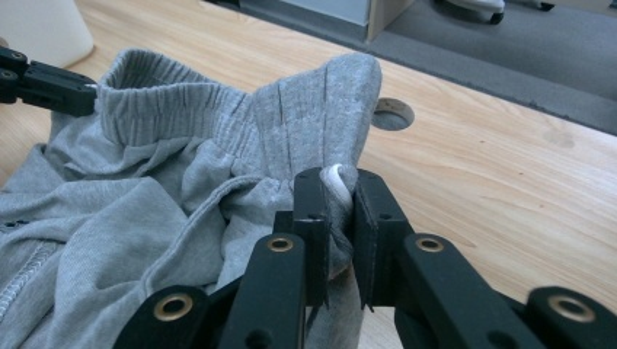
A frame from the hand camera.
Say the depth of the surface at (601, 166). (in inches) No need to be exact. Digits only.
11
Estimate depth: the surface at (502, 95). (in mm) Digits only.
1252
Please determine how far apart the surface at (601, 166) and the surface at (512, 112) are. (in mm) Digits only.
85
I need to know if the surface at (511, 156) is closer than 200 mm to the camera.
No.
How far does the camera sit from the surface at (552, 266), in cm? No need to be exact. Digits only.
22
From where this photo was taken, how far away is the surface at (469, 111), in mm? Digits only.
316
